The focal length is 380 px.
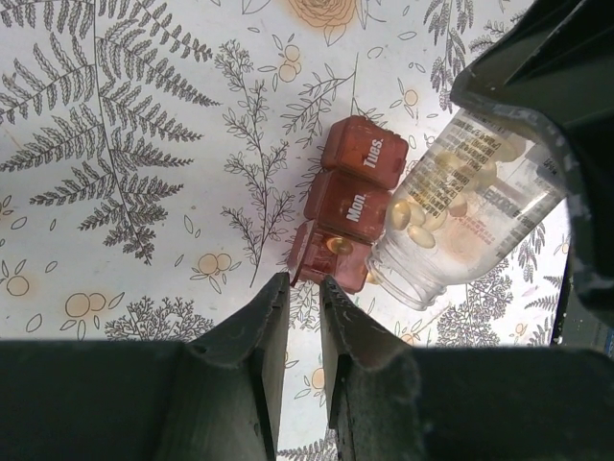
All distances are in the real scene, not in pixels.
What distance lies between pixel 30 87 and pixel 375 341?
170mm

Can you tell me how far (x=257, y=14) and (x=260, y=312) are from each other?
0.154 metres

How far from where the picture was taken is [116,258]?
17.1 cm

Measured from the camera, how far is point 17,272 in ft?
0.517

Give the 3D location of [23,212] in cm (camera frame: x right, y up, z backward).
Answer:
(-12.0, 0.9, -15.6)

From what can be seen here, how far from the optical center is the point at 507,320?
0.272m

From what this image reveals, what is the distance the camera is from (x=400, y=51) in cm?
21.5

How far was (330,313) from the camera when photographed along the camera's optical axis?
0.101m

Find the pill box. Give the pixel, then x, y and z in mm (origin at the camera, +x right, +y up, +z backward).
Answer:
(345,206), at (18, 13, -183)

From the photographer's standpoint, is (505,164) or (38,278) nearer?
(505,164)

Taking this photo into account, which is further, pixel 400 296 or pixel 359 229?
pixel 359 229

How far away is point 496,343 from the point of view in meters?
0.270

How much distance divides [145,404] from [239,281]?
165 mm

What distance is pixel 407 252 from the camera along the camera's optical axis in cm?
14.1

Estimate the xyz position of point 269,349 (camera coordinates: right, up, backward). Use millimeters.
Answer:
(-8, -24, -77)

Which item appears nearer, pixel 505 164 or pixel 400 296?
pixel 505 164

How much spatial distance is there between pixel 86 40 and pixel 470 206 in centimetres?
17.0

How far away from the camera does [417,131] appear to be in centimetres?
22.5
